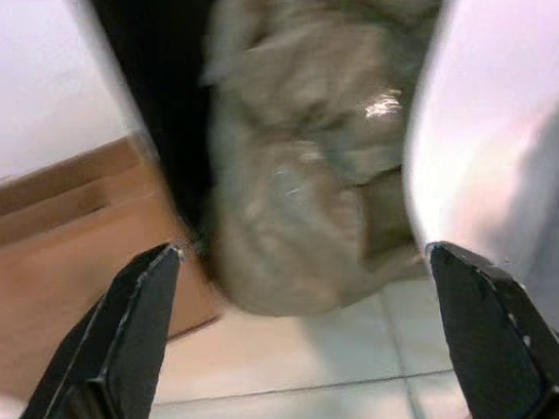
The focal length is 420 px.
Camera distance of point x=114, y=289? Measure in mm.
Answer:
Around 83 millimeters
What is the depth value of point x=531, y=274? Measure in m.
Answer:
Around 0.415 meters
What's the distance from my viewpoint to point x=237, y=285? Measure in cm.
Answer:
Around 75.1 centimeters
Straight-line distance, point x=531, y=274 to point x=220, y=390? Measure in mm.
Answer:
Around 652 millimeters
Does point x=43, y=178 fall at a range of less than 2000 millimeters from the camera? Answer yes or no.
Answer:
Yes
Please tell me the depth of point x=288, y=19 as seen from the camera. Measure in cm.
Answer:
Around 52.2 centimeters
